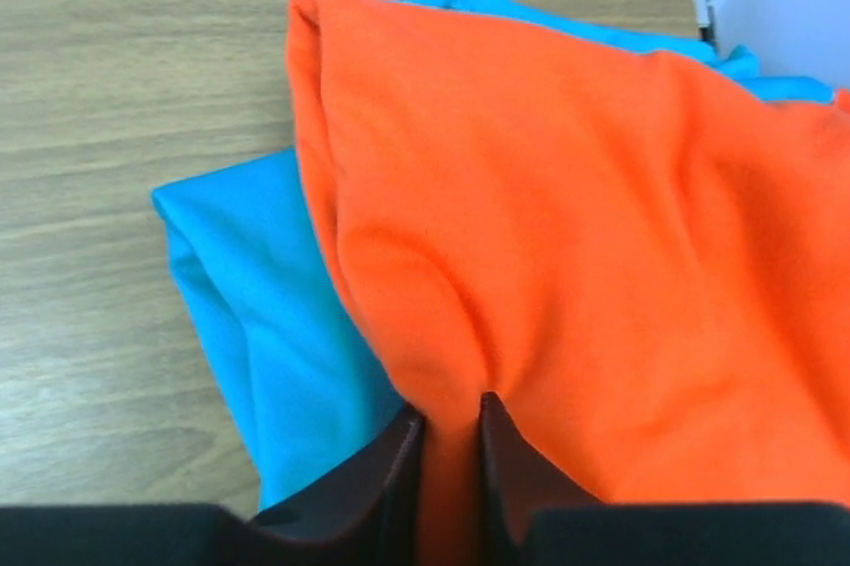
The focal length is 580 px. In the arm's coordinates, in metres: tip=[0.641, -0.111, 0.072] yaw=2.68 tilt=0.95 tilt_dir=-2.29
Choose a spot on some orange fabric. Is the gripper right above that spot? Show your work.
Orange fabric: pixel (688, 272)
Where the gripper would land: (453, 404)
Offset right in the image ≈ 0.081 m
Offset up in the image ≈ 0.038 m
Image right, in the arm's axes = (cos(yaw), sin(yaw)) = (cos(2.68), sin(2.68)) = (-0.895, 0.445)
Image up, in the arm's axes = (-sin(yaw), cos(yaw)) = (-0.445, -0.895)
Move = offset right × image right + offset up × image up = 0.081 × (-0.895, 0.445) + 0.038 × (-0.445, -0.895) = (-0.089, 0.002) m
Goal = tip + move = (0.641, -0.111) + (-0.089, 0.002) = (0.552, -0.109) m
Distance to move = √((-0.089)² + 0.002²) = 0.089 m
Lined up (within 0.02 m)? 0.089 ≥ 0.02, so no
